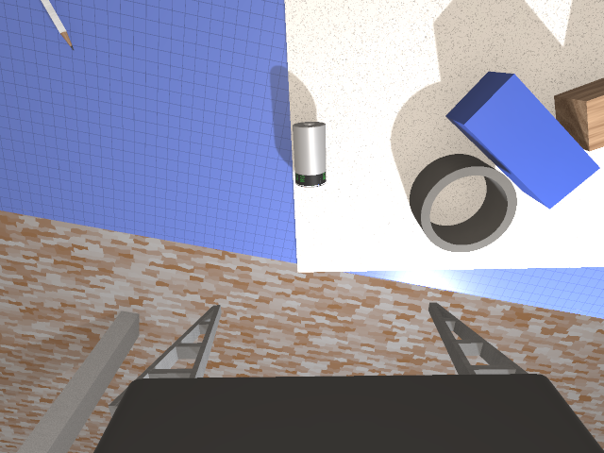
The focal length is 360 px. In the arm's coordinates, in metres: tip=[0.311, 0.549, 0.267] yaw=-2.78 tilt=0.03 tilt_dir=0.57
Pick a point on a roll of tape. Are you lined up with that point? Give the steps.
Roll of tape: at (481, 221)
Going straight down, the gripper lands at: (317, 174)
Error right in the image ≈ 0.181 m
Error up in the image ≈ -0.058 m
Image right, in the arm's axes = (cos(yaw), sin(yaw)) = (cos(-2.78), sin(-2.78)) = (-0.935, -0.354)
Image up, in the arm's axes = (-sin(yaw), cos(yaw)) = (0.354, -0.935)
Move = error right · image right + error up · image up = 0.181 · (-0.935, -0.354) + (-0.058) · (0.354, -0.935) = (-0.190, -0.010) m
New position = tip + move = (0.311, 0.549) + (-0.190, -0.010) = (0.121, 0.539) m
Length of the move = √((-0.190)² + (-0.010)²) = 0.190 m
Lined up (within 0.02 m)? 0.190 ≥ 0.02, so no
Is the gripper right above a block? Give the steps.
Block: at (522, 138)
Going straight down, the gripper lands at: (317, 174)
Error right in the image ≈ 0.186 m
Error up in the image ≈ 0.039 m
Image right, in the arm's axes = (cos(yaw), sin(yaw)) = (cos(-2.78), sin(-2.78)) = (-0.935, -0.354)
Image up, in the arm's axes = (-sin(yaw), cos(yaw)) = (0.354, -0.935)
Move = error right · image right + error up · image up = 0.186 · (-0.935, -0.354) + 0.039 · (0.354, -0.935) = (-0.160, -0.102) m
New position = tip + move = (0.311, 0.549) + (-0.160, -0.102) = (0.151, 0.447) m
Length of the move = √((-0.160)² + (-0.102)²) = 0.190 m
Lined up (within 0.02 m)? 0.190 ≥ 0.02, so no
